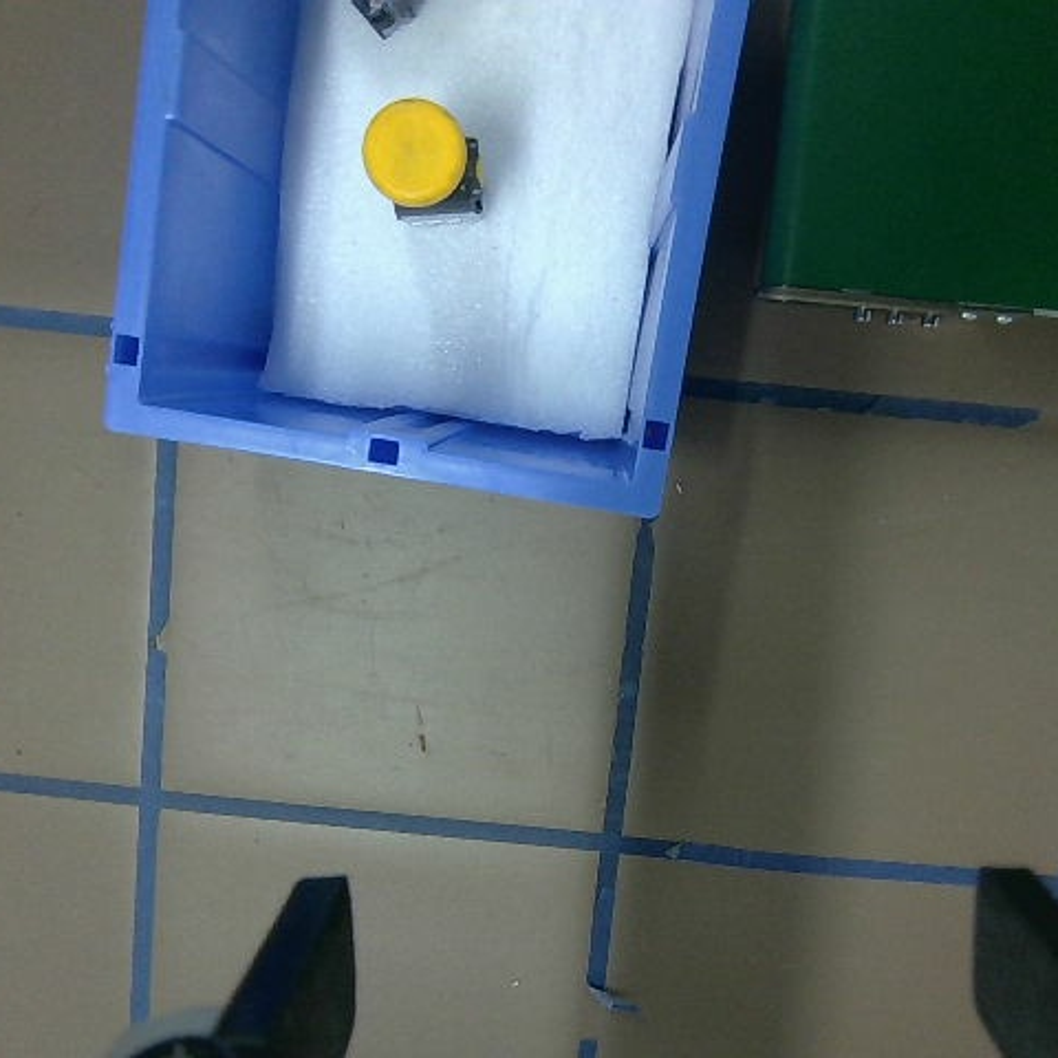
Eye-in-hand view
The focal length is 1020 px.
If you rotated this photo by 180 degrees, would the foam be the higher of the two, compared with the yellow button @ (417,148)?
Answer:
yes
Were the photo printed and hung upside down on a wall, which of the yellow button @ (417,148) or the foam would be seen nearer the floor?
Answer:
the yellow button
